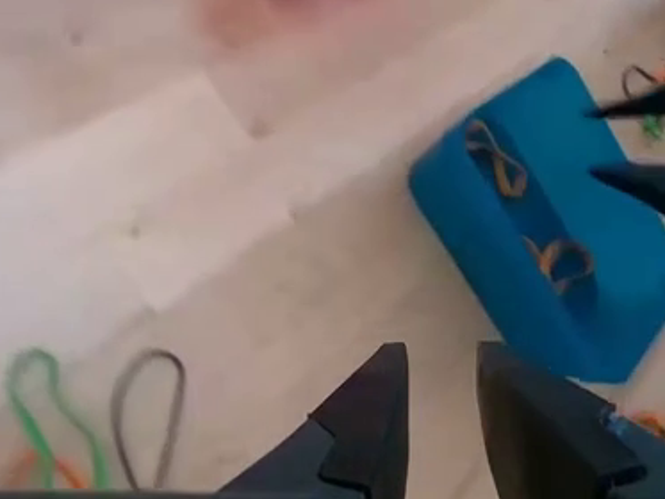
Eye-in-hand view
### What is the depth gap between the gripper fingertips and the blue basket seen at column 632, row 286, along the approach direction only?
The blue basket seen at column 632, row 286: 30.0 cm.

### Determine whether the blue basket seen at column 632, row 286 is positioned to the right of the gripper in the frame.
yes

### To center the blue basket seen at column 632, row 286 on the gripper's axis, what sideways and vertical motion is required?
Go 17.1 cm to the right and 9.8 cm down.

